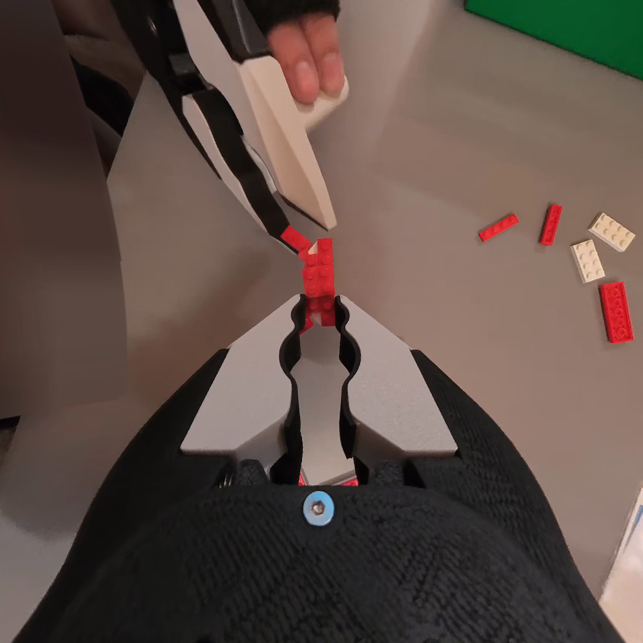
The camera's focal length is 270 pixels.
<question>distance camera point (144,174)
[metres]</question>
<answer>0.228 metres</answer>
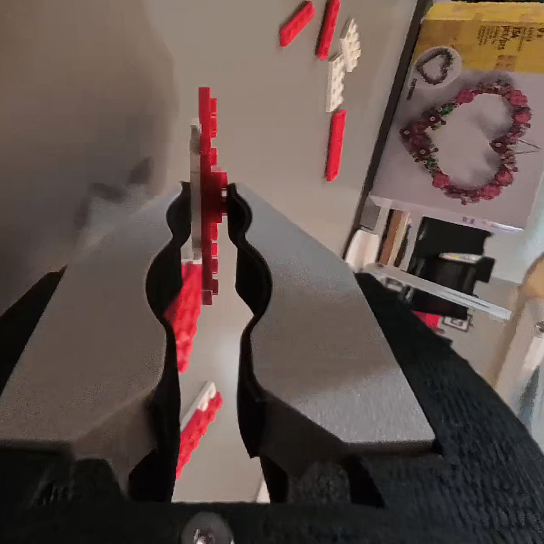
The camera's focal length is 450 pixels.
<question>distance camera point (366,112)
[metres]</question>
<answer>0.376 metres</answer>
